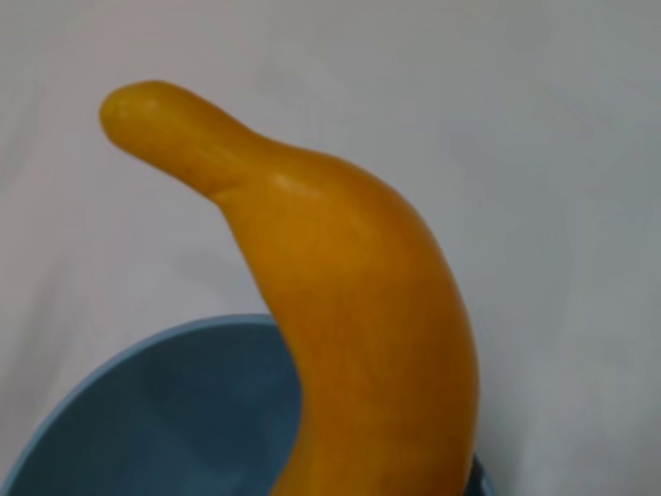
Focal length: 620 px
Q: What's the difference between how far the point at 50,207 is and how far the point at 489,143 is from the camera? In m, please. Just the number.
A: 0.063
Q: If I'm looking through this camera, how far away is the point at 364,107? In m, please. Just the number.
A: 0.293
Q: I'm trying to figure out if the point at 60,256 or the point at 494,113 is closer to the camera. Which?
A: point at 494,113
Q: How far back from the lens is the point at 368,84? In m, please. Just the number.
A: 0.298
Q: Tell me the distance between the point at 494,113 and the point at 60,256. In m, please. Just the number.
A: 0.219
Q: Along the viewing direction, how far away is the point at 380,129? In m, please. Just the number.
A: 0.286
